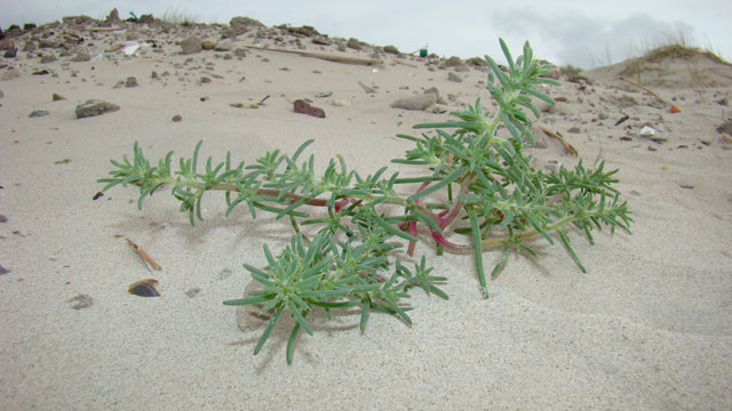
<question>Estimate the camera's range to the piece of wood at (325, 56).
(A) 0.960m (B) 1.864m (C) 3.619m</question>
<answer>B</answer>
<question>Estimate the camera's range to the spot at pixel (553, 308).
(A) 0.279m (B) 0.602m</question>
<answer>B</answer>
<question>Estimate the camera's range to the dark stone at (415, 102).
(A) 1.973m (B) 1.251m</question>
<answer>B</answer>
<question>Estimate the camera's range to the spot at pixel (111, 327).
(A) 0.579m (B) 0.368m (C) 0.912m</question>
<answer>A</answer>
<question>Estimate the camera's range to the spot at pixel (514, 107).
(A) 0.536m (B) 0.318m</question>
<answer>A</answer>
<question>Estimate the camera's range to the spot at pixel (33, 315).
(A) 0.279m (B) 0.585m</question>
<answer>B</answer>
